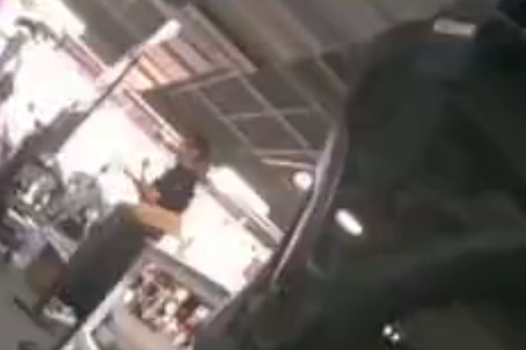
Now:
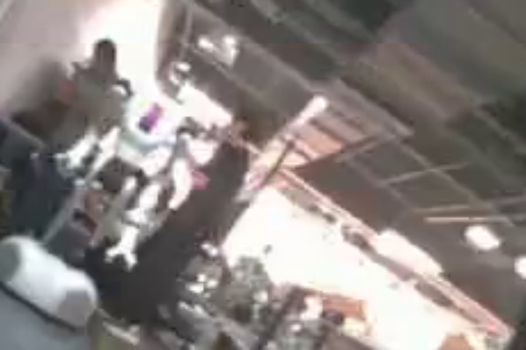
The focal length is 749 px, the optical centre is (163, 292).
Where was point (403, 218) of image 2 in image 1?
[240, 156]
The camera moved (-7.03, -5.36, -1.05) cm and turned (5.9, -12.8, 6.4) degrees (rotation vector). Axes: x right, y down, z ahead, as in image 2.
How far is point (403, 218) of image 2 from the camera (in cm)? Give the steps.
Same point in image 1: (240, 156)
Lens distortion: small
Without the rotation = (240, 156) rotated by (-5.9, 12.8, -6.4) degrees = (401, 213)
Parallax in y = 213 - 218 = -5 px, too small to triangulate
Estimated depth ≈ 692.0 cm
